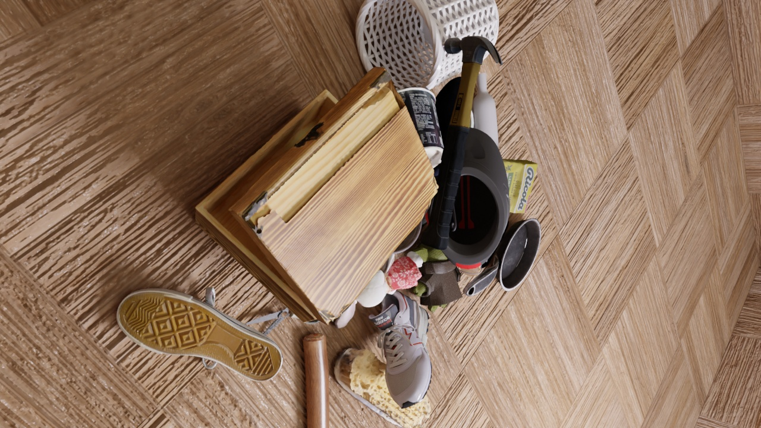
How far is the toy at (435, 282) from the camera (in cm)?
112.9
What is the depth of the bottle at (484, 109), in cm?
121.8
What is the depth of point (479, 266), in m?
1.151
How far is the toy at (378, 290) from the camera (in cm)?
98.7
